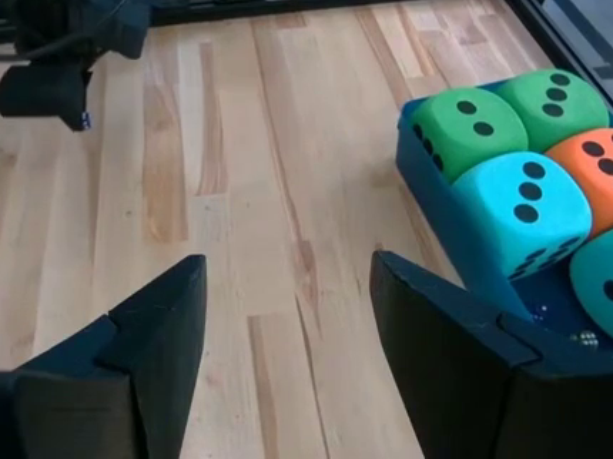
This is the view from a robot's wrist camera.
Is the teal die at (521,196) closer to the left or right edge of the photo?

Right

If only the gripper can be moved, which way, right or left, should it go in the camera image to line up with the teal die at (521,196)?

Right

